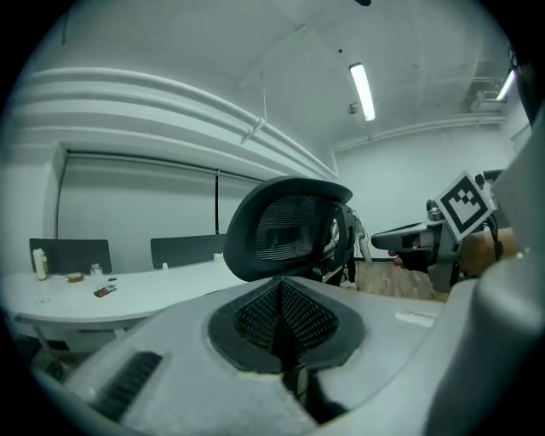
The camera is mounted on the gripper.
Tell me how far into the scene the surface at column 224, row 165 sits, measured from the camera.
53.9 inches, roughly.
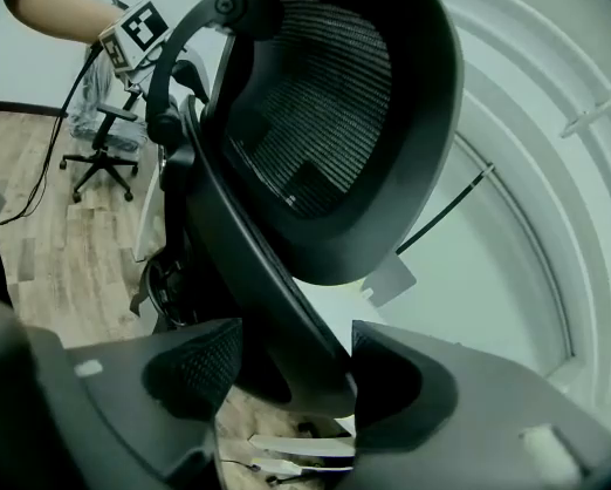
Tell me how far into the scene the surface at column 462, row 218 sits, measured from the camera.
31.3 inches, roughly.
